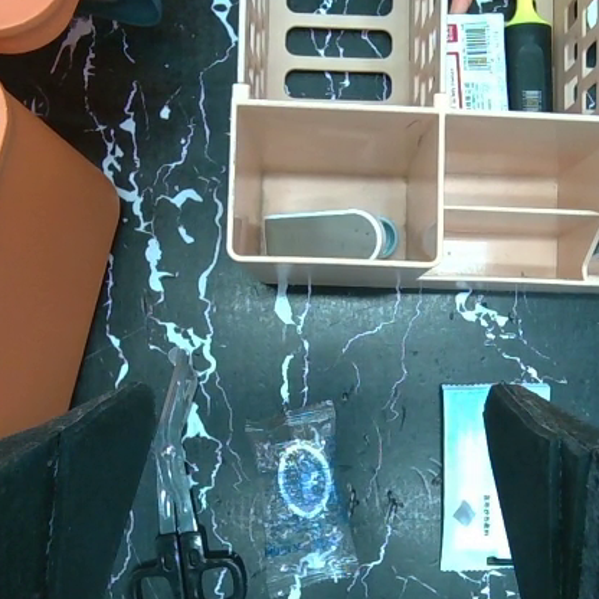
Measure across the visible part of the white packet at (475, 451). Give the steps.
Physical size ≈ 10.1 cm
Edge pixels: (475, 385), (475, 569)
Size in the image = 569 - 385 = 184 px
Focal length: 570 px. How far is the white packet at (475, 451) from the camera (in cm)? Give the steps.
Depth = focal length × physical size / size in the image = 570 × 10.1 / 184 = 31.3 cm
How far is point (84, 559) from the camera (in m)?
0.107
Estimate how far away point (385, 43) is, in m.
0.312
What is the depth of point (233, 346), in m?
0.306
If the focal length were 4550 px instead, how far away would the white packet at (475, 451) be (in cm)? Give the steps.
Depth = focal length × physical size / size in the image = 4550 × 10.1 / 184 = 249.8 cm
